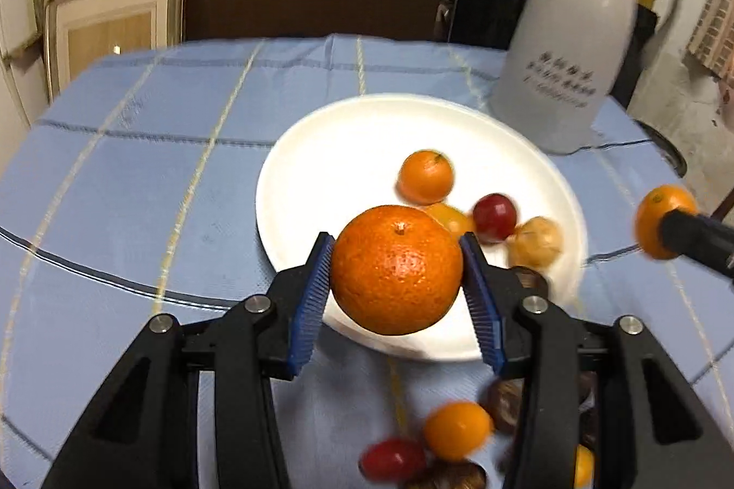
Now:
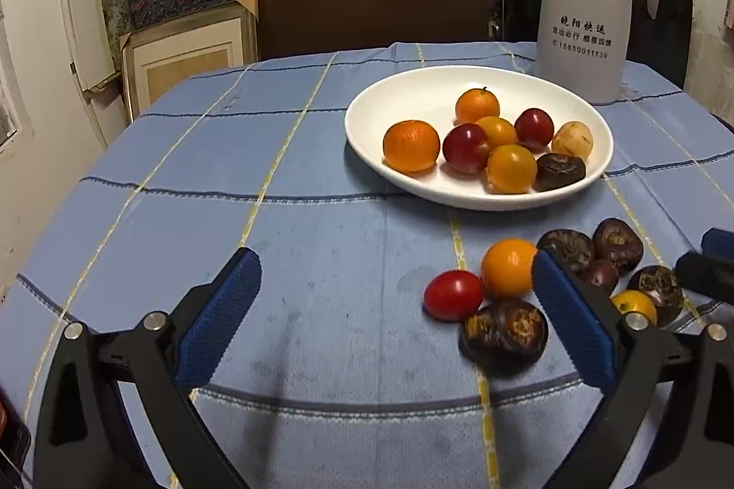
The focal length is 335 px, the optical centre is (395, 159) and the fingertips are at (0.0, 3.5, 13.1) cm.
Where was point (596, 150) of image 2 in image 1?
[564, 261]
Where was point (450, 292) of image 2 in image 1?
[389, 463]
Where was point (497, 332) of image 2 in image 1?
out of view
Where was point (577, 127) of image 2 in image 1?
[547, 228]
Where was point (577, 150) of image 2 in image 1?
[544, 261]
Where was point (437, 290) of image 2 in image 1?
[374, 460]
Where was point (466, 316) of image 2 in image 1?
[406, 482]
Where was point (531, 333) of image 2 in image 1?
out of view
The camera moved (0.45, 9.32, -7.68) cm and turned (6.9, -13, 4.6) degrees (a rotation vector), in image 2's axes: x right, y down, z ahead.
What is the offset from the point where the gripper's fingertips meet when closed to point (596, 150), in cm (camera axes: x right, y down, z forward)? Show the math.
Match in image 1: (564, 261)
Lens distortion: too large to triangulate
Depth ≈ 26.4 cm
Right of the camera ≈ 18.2 cm
Down from the camera ≈ -0.8 cm
Offset = (right, down, depth) - fingertips = (18.2, -0.8, 26.4) - (0.0, 3.5, 13.1) = (18.2, -4.3, 13.3) cm
Between the fingers? no
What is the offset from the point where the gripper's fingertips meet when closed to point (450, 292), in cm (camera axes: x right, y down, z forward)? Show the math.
Match in image 1: (389, 463)
Lens distortion: too large to triangulate
Depth ≈ 16.5 cm
Right of the camera ≈ 2.9 cm
Down from the camera ≈ 7.0 cm
Offset = (right, down, depth) - fingertips = (2.9, 7.0, 16.5) - (0.0, 3.5, 13.1) = (2.9, 3.5, 3.4) cm
Between the fingers? no
